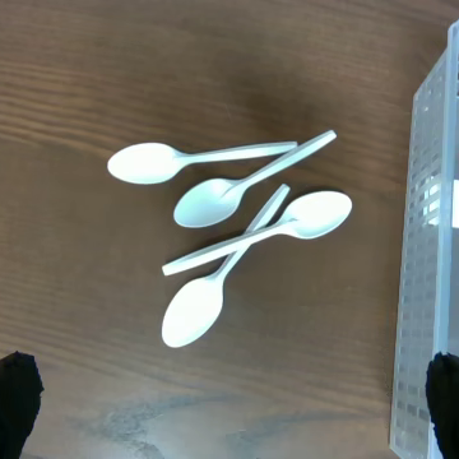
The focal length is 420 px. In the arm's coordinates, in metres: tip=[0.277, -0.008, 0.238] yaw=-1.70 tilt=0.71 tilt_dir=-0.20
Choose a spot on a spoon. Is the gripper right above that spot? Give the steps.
Spoon: at (209, 202)
Spot straight below the gripper: (207, 347)
Error right in the picture ≈ 0.000 m
Error up in the picture ≈ 0.120 m
Picture right, in the arm's axes = (cos(yaw), sin(yaw)) = (cos(-1.70), sin(-1.70)) = (-0.129, -0.992)
Picture up, in the arm's axes = (-sin(yaw), cos(yaw)) = (0.992, -0.129)
Move = error right × picture right + error up × picture up = 0.000 × (-0.129, -0.992) + 0.120 × (0.992, -0.129) = (0.119, -0.015) m
Target = tip + move = (0.277, -0.008) + (0.119, -0.015) = (0.396, -0.023) m
Distance to move = √(0.119² + (-0.015)²) = 0.120 m
Lined up (within 0.02 m)? 0.120 ≥ 0.02, so no
